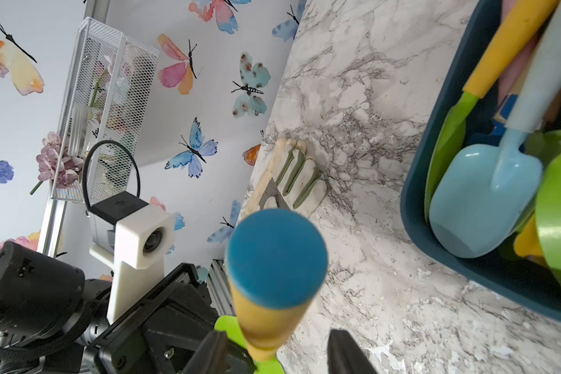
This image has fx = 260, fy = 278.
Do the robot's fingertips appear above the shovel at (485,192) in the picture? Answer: No
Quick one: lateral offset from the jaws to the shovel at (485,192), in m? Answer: Right by 0.175 m
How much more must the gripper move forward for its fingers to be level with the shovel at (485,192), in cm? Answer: Roughly 13.4 cm
